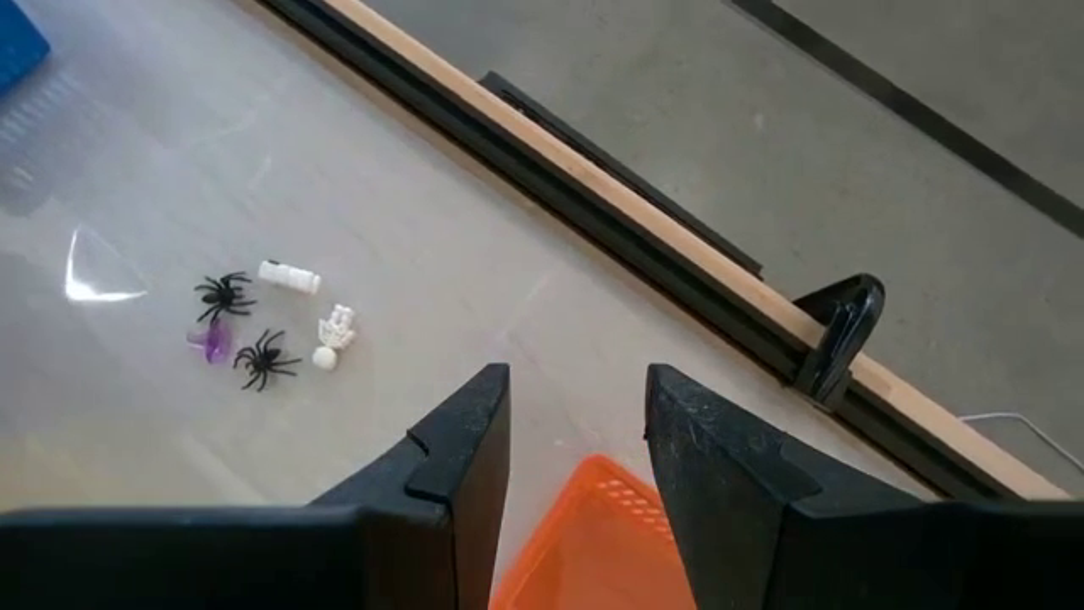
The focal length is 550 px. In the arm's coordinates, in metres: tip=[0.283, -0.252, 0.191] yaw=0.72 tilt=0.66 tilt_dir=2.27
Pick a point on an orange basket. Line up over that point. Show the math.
Orange basket: at (583, 543)
Where the gripper would land: (553, 443)
Error right in the image ≈ 0.015 m
Error up in the image ≈ -0.049 m
Image right, in the arm's axes = (cos(yaw), sin(yaw)) = (cos(0.72), sin(0.72)) = (0.752, 0.659)
Image up, in the arm's axes = (-sin(yaw), cos(yaw)) = (-0.659, 0.752)
Move = error right × image right + error up × image up = 0.015 × (0.752, 0.659) + (-0.049) × (-0.659, 0.752) = (0.044, -0.027) m
Goal = tip + move = (0.283, -0.252) + (0.044, -0.027) = (0.327, -0.279) m
Distance to move = √(0.044² + (-0.027)²) = 0.052 m
Lined up before moving (within 0.02 m)? 0.052 ≥ 0.02, so no
